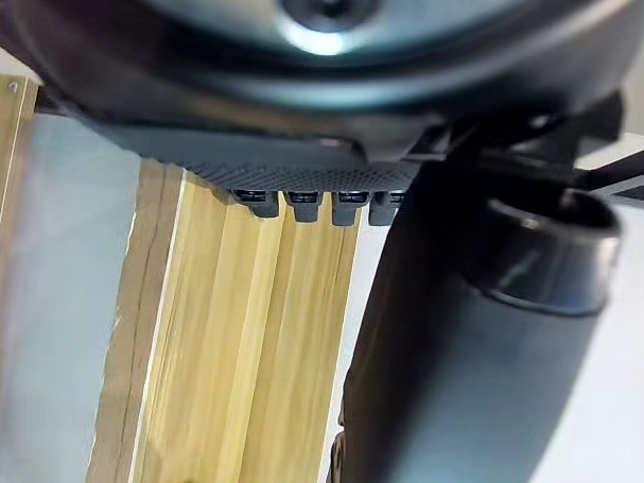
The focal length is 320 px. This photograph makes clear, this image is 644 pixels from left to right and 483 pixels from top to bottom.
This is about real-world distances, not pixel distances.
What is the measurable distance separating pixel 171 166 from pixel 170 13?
6.8 cm

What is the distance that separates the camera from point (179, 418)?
0.463 ft

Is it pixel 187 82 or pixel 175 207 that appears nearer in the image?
pixel 187 82

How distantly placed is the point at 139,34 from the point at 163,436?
0.143 metres

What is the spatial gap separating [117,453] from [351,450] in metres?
0.101

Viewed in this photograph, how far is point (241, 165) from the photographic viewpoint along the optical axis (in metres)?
0.066

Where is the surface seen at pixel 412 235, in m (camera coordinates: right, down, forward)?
(0.014, -0.001, 0.049)

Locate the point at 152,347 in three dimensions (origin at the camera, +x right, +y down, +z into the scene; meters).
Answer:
(-0.058, 0.036, 0.109)

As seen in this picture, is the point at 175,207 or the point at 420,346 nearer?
the point at 420,346

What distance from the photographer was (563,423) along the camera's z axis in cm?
34.5

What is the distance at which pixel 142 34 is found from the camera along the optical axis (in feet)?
0.147

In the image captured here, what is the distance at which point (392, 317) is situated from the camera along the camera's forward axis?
51mm

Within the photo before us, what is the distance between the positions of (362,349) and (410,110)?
1.76 inches

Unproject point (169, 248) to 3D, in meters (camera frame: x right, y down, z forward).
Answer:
(-0.051, 0.003, 0.108)

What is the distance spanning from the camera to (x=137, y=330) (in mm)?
107

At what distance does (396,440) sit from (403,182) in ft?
0.158

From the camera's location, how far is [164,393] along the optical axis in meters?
0.125

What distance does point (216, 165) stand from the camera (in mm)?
66

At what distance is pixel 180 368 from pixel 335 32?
135mm

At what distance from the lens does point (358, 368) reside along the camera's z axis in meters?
0.064

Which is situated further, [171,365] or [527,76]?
[171,365]
